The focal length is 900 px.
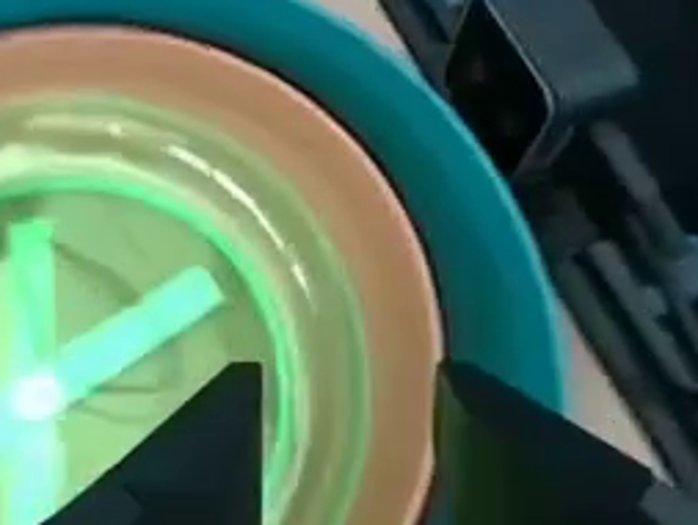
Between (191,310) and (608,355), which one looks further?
(608,355)

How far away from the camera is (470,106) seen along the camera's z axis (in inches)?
9.91

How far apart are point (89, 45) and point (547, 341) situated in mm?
140

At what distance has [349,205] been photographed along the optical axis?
222 mm

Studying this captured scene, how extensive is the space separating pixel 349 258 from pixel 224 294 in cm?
3.2

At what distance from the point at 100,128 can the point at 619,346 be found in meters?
0.150

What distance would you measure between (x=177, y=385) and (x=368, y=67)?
9.6cm

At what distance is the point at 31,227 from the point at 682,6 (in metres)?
0.374

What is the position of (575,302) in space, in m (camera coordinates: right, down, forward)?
(0.060, 0.011, 0.250)

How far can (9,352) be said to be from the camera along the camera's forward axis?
216mm

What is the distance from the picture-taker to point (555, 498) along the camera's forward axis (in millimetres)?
73

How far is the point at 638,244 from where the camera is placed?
0.236 metres

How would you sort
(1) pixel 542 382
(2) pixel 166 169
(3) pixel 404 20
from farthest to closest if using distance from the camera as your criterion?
(3) pixel 404 20 → (2) pixel 166 169 → (1) pixel 542 382

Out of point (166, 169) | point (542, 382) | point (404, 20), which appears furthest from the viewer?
point (404, 20)

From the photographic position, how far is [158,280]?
22.3cm

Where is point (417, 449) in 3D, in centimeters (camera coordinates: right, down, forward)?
(1.5, 4.1, 20.2)

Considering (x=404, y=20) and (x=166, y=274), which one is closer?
(x=166, y=274)

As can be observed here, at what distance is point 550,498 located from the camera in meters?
0.074

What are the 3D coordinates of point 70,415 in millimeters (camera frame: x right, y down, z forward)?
(-67, 37, 210)

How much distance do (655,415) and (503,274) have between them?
63mm

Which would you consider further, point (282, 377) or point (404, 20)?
point (404, 20)

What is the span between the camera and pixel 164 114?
233 mm

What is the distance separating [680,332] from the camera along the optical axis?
0.246m
